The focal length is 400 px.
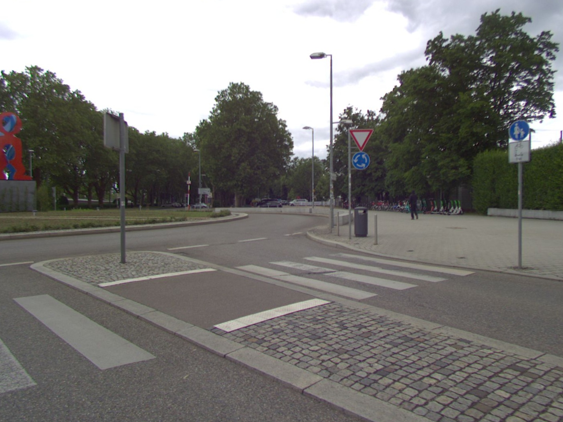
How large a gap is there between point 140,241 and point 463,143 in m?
24.3

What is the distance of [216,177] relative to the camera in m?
67.8

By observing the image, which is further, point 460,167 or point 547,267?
point 460,167

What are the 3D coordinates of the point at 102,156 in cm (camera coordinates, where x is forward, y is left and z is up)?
(7866, 3503, 1044)

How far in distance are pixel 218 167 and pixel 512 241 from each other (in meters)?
55.6

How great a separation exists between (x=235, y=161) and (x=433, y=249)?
5384 centimetres

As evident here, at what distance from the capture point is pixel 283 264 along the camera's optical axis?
9504mm

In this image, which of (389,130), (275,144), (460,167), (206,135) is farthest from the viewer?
(275,144)

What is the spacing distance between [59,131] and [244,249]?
6130 cm

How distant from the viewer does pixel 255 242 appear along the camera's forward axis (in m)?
14.6

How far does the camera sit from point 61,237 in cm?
1628

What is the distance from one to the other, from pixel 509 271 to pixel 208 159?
2444 inches

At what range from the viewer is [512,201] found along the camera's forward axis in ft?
78.9

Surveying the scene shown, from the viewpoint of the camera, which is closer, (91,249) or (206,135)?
(91,249)

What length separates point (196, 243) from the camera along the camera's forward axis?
1434 centimetres

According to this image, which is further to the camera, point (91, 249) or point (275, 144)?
point (275, 144)

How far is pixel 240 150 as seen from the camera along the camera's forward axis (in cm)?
6423

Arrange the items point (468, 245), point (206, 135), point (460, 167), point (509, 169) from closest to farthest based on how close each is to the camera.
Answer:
point (468, 245)
point (509, 169)
point (460, 167)
point (206, 135)

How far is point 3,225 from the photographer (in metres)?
19.5

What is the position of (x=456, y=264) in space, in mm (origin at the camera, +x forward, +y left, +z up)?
(8953, -3888, -1147)

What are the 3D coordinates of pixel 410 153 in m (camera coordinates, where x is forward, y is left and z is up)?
(37.51, -12.13, 5.28)

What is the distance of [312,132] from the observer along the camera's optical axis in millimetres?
40218

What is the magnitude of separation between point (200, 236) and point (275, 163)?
5520 centimetres
